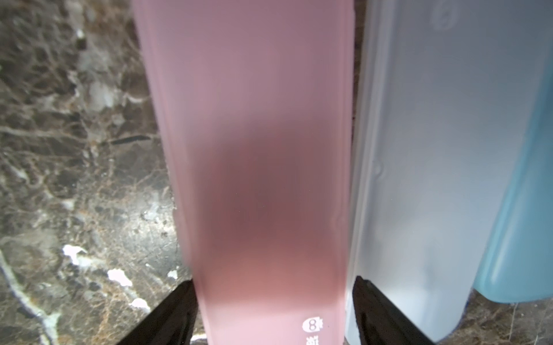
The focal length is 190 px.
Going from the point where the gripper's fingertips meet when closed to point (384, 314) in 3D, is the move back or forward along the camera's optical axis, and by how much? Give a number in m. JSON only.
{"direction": "back", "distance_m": 0.026}

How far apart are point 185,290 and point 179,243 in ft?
0.094

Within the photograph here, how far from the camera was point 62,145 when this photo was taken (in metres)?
0.087

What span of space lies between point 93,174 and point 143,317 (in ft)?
0.276

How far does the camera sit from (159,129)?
0.090m

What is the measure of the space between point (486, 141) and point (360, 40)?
3.54 inches

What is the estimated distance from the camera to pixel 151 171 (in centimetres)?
9.4

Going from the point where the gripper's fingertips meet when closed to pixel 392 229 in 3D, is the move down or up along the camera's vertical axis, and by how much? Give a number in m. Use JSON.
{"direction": "up", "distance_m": 0.021}

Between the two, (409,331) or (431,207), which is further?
(431,207)

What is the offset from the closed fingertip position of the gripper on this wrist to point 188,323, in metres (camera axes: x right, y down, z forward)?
(-0.038, 0.009, -0.010)

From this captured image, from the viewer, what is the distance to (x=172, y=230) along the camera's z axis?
104 millimetres

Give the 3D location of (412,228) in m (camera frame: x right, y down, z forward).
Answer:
(0.085, 0.029, 0.118)

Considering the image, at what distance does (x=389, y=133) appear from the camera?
0.101 m

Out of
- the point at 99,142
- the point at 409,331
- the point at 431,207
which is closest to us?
the point at 409,331

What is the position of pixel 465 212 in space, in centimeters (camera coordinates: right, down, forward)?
(11.8, 2.0, 11.9)

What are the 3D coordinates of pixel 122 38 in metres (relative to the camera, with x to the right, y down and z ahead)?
(-0.062, -0.053, 0.079)

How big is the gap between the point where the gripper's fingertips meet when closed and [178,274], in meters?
0.057

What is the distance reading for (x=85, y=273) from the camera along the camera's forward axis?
10.5 centimetres

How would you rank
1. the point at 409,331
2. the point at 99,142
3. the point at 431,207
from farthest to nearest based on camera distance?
the point at 431,207
the point at 99,142
the point at 409,331

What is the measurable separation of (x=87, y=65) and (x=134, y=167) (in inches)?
1.67

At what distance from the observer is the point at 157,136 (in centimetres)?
9.1

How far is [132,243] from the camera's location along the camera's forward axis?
0.339ft

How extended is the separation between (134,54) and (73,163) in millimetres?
55

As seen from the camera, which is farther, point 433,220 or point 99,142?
point 433,220

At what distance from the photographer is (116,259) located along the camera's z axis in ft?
0.344

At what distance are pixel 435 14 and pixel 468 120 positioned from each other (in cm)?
5.3

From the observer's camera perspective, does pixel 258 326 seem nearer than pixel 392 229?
Yes
